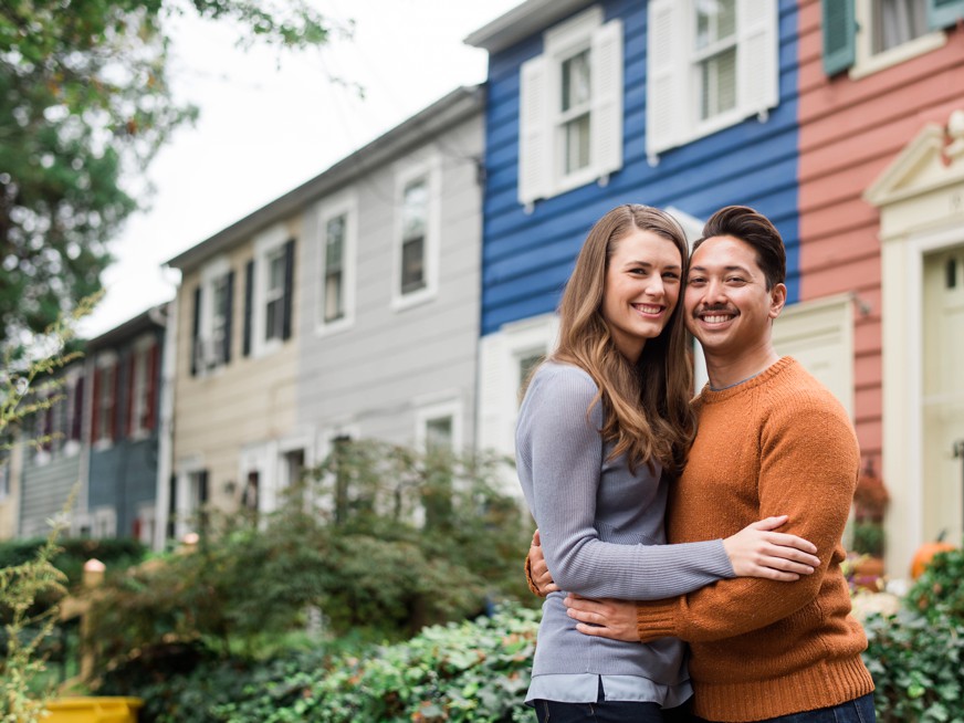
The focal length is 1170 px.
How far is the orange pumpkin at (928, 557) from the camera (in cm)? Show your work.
Opposite edges: (910, 579), (953, 544)
Real span ~ 35.8 cm
Span in the image = sqrt((953 - 910)**2 + (579 - 544)**2) = 55 px
Distance = focal length * real span / span in the image = 1170 * 35.8 / 55 = 761.6 cm
